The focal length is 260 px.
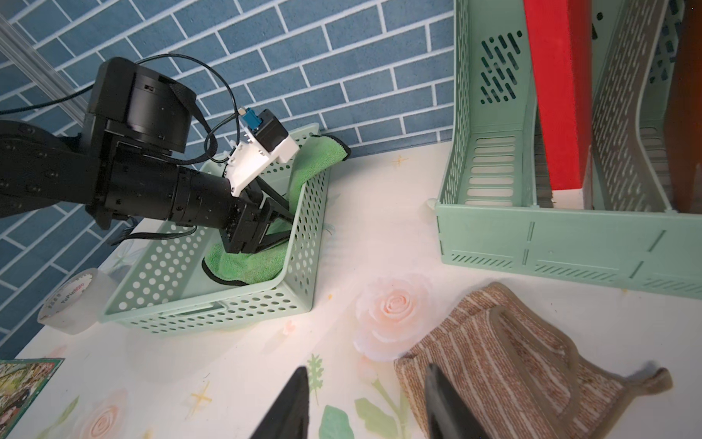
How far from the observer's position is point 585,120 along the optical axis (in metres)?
0.212

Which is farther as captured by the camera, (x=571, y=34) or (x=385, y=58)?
(x=385, y=58)

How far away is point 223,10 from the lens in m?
0.431

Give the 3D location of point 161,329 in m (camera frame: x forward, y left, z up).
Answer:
(0.357, 0.256, -0.140)

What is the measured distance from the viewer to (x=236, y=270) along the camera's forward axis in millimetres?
402

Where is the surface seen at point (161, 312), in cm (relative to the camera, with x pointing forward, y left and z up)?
(29.9, 21.4, -9.9)

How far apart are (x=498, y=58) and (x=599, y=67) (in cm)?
12.3

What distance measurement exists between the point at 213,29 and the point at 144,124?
1.053 ft

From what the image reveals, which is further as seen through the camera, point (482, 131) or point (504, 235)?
point (482, 131)

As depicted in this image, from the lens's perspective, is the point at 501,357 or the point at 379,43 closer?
the point at 501,357

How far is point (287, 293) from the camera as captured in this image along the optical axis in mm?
290

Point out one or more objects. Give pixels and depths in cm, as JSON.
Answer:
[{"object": "striped cloth", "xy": [507, 347], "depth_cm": 20.7}, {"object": "green dishcloth", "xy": [246, 266], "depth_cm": 39.5}, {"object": "basket", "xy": [209, 307], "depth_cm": 29.9}]

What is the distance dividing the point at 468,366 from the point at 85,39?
79.1 cm

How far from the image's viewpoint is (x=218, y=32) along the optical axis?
0.454 meters

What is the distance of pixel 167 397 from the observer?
31.6 cm

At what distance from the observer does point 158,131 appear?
0.236 metres

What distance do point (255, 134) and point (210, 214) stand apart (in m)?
0.097

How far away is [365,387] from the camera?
252mm
